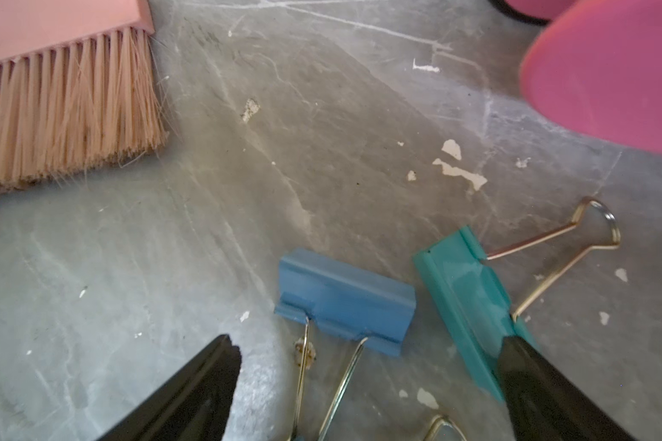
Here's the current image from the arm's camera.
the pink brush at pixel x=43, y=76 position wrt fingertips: 153 millimeters to the left, 71 millimeters up and 80 millimeters forward
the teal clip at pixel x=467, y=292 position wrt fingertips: 38 millimeters to the right, 7 millimeters up and 17 millimeters forward
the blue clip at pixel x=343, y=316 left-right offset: 8 millimeters to the left
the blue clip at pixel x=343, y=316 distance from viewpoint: 109 millimeters
